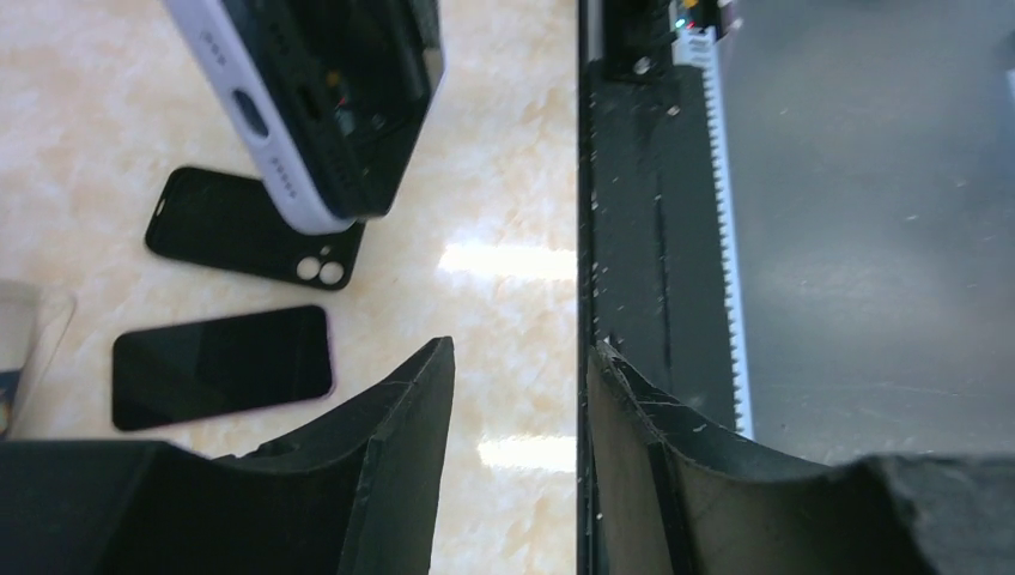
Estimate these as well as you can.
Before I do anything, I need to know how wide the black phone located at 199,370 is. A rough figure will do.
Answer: It measures about 7 centimetres.
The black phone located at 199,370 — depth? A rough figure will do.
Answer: Looks like 36 centimetres.
